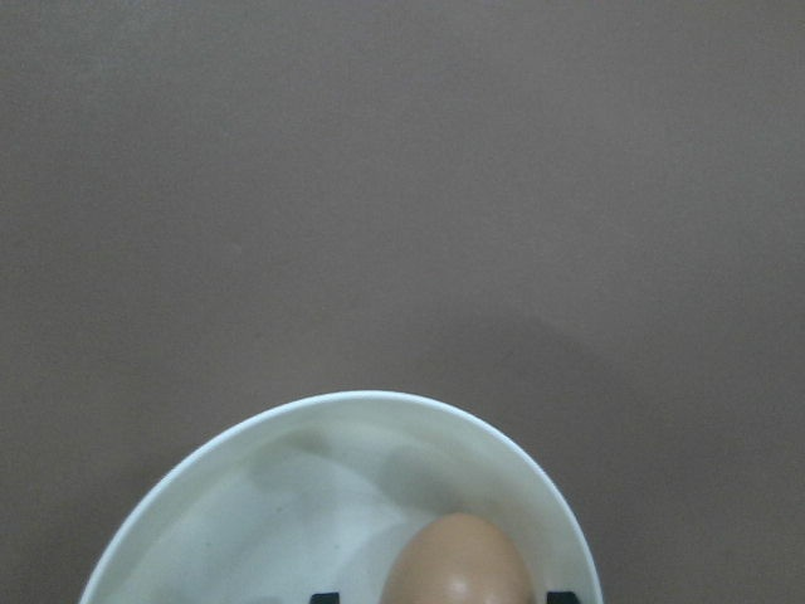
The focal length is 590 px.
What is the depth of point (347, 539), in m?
0.173
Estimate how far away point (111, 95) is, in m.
0.172
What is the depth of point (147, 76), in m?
0.176
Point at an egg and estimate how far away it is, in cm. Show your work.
Position in the image: (457, 561)
Edge pixels: (398, 558), (522, 558)
Apparent size = 522 - 398 = 124 px
True size ≈ 3.3 cm
Depth = focal length · true size / apparent size = 590 · 3.3 / 124 = 15.7 cm
